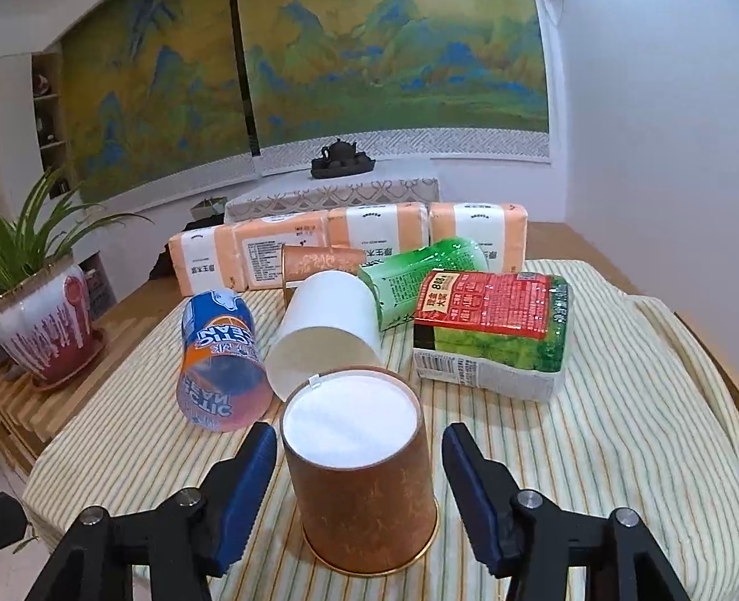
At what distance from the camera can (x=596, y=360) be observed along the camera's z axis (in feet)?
0.816

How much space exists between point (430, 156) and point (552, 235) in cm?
68.4

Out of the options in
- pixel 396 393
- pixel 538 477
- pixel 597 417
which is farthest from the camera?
pixel 597 417

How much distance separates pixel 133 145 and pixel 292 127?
1056 millimetres

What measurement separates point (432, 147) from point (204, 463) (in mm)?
1667

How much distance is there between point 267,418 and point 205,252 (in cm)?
27.2

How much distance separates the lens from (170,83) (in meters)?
1.459

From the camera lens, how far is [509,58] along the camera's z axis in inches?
50.43

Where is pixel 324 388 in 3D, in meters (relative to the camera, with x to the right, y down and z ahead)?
(-0.018, 0.035, 0.135)

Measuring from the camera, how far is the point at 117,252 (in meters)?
2.005

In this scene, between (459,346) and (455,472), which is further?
(459,346)

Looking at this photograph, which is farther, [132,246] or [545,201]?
[132,246]

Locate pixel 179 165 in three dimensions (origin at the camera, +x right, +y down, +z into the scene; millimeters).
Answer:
(-1075, -806, 1700)

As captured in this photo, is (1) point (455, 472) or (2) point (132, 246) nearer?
(1) point (455, 472)

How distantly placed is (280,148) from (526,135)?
123.0 centimetres

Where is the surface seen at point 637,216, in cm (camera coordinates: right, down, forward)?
(94.7, -32.7, 94.5)

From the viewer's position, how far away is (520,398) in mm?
204

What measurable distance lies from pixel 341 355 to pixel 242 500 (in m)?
0.135

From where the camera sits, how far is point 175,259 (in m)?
0.424

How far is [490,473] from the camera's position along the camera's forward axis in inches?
3.36

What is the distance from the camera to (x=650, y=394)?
203 millimetres

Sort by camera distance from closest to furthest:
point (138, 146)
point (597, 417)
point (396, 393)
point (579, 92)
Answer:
point (396, 393)
point (597, 417)
point (579, 92)
point (138, 146)

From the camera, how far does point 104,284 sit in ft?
6.886
